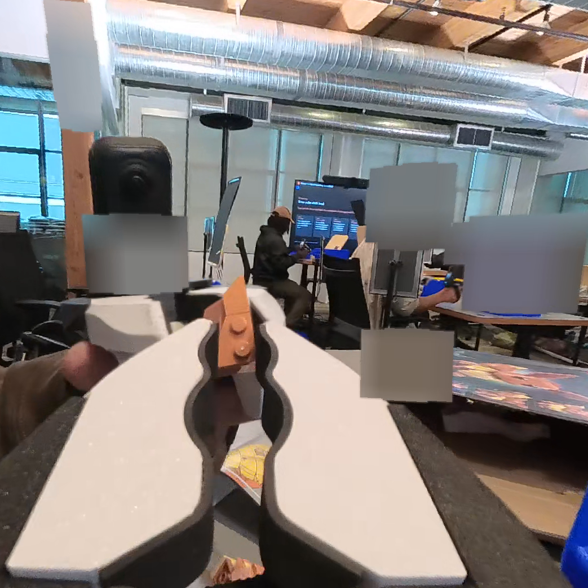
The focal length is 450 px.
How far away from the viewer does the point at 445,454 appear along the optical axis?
0.085 meters

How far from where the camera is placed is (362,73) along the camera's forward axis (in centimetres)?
532.8

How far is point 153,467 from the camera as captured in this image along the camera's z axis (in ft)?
0.240

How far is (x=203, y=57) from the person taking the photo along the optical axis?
5333 mm

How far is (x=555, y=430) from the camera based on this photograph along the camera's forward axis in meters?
0.552

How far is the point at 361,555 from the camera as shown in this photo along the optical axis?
63mm

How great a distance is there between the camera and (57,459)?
0.237ft

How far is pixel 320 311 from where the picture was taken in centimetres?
435.7
